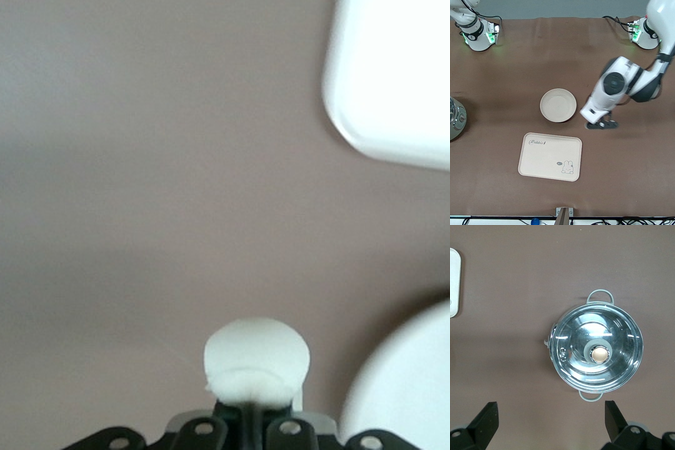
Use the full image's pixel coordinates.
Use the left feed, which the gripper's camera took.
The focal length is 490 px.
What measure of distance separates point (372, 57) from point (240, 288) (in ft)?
0.531

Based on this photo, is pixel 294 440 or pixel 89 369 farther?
pixel 89 369

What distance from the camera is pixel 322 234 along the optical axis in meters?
0.301

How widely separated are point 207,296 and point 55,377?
11.6cm

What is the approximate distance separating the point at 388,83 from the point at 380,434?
22.0cm

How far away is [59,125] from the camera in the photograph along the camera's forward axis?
0.992 feet

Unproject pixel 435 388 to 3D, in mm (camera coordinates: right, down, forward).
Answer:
(142, 111, 310)

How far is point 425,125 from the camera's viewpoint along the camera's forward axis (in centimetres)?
27.8

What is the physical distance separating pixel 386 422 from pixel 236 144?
208 millimetres

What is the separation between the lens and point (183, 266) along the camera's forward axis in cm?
31.3

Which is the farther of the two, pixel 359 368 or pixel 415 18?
pixel 359 368

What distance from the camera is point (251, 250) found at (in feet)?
1.009

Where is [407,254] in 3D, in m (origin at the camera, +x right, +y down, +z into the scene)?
(0.117, 0.019, 0.299)

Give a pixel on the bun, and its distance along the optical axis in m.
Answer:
(255, 357), 0.139 m

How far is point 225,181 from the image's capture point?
0.300m

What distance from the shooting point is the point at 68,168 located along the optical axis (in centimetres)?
30.7

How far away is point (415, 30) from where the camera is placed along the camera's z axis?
0.269 metres

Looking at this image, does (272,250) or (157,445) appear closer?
(157,445)
